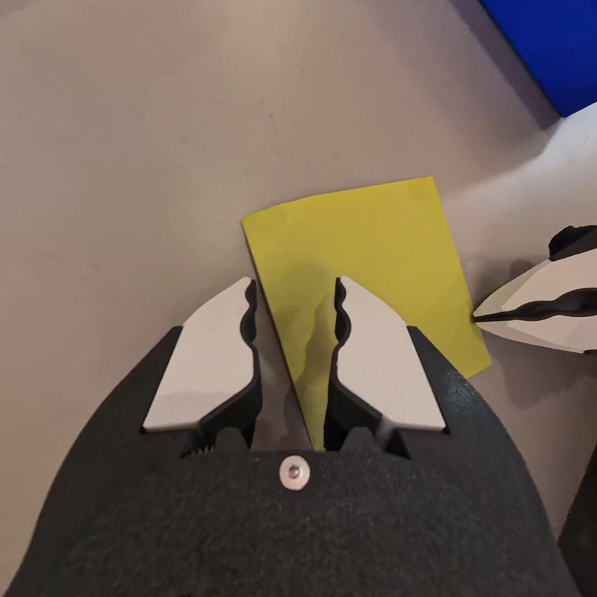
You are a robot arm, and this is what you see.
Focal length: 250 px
Could you estimate how far the spot at (x=219, y=245) is from the camera?
Answer:
5.7 inches
Report the depth value at the spot at (x=21, y=53).
Answer:
4.9 inches
Identify whichever of the spot at (x=497, y=123) and the spot at (x=475, y=517) lies farther from the camera.
Answer:
The spot at (x=497, y=123)
Camera-to-spot at (x=385, y=450) range?
Answer:
2.6 inches
How much distance lies between the spot at (x=258, y=423) and the spot at (x=475, y=517), point to point?
Answer:
4.6 inches
